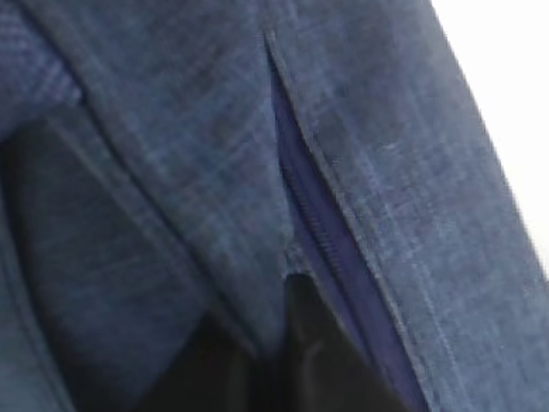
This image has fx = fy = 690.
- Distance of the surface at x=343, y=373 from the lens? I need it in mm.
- 88 millimetres from the camera.
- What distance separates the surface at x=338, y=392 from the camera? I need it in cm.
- The depth is 8.4 centimetres.
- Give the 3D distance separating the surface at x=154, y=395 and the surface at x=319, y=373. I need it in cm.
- About 2.0 centimetres.
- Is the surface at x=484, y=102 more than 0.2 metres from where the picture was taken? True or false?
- True
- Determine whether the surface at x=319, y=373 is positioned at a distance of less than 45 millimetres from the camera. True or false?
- False
